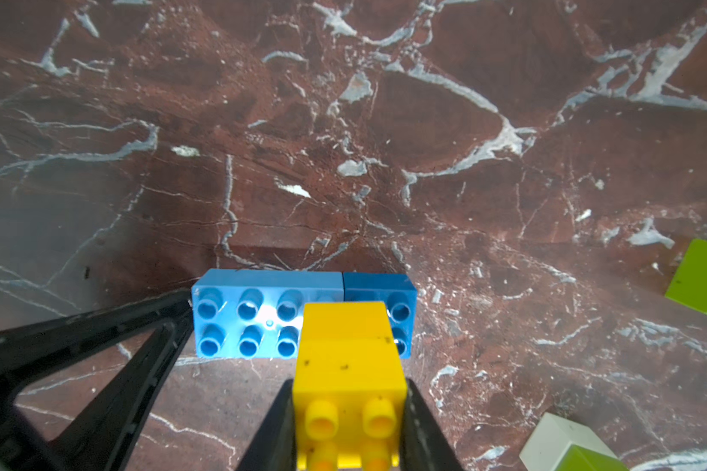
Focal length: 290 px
More than 5.4 centimeters wide: is that true of the yellow brick located at (348, 385)?

Nope

Depth of the long light-blue lego brick located at (248, 304) from the viewer?

Roughly 12.2 centimeters

